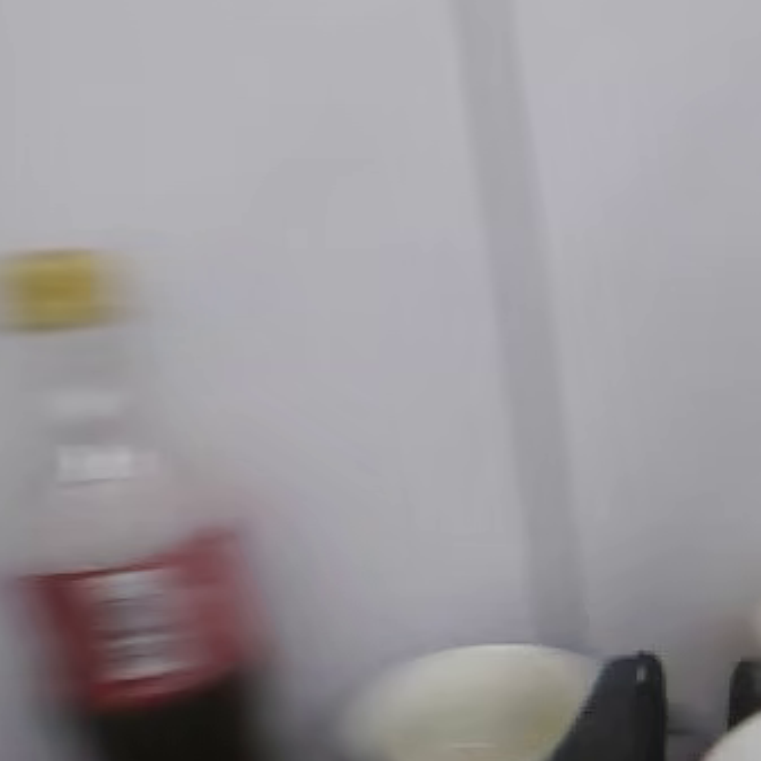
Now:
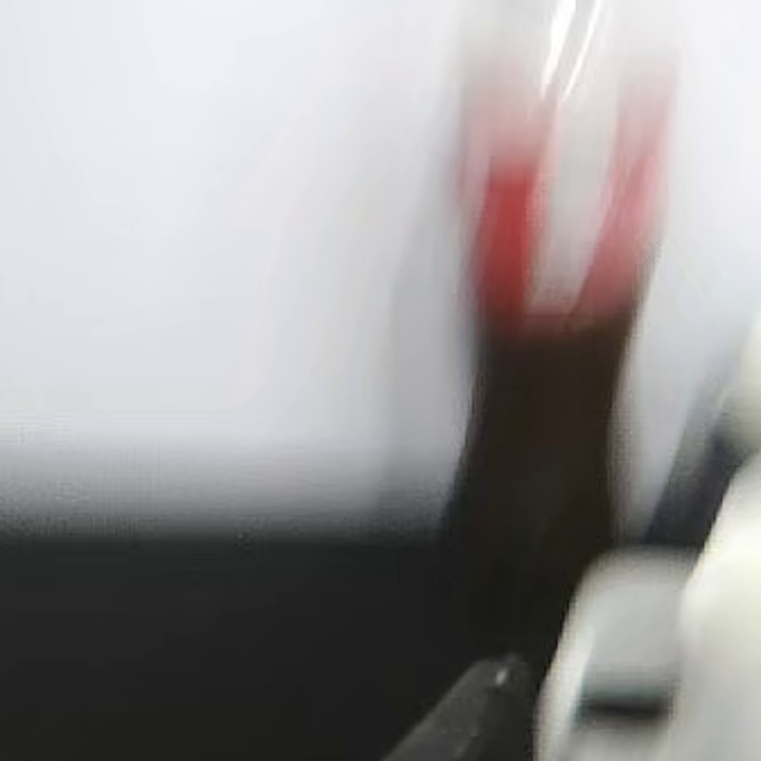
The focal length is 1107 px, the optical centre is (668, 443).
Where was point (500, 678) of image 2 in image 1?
on the gripper
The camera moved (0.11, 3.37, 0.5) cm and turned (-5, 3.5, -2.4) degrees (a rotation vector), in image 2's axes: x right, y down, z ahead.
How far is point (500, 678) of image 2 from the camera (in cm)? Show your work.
Same point in image 1: it moves with the camera, so can't triangulate
Estimated depth ≈ 11.1 cm
